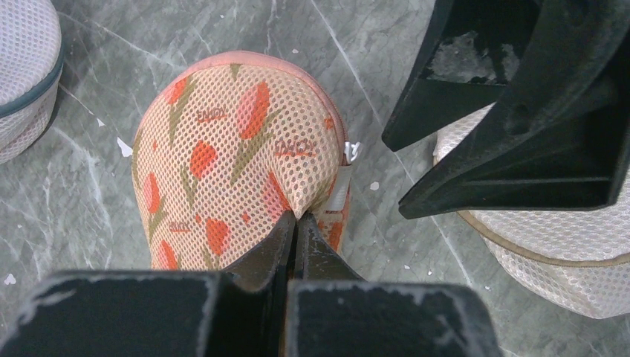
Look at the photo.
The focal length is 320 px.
Operator: Check the photo: how much farther is the spot at 157,30 than the peach laundry bag located at 223,149? A rough figure will do. Write numbers in words.
Robot: twelve centimetres
Operator: depth check: the spot at 503,322 vs the spot at 516,220, which is farther
Robot: the spot at 503,322
Operator: Camera distance of the spot at 128,219? A rough figure will do. Write numbers in words.
Robot: twenty-nine centimetres
Operator: In this picture, how far from the camera is the spot at 605,71? A rough figure will do. Write numbers in words.
Robot: eight centimetres
Operator: Guess how far the spot at 551,76 is from the lens. A rough figure will do. Write numbers in words.
Robot: eight centimetres
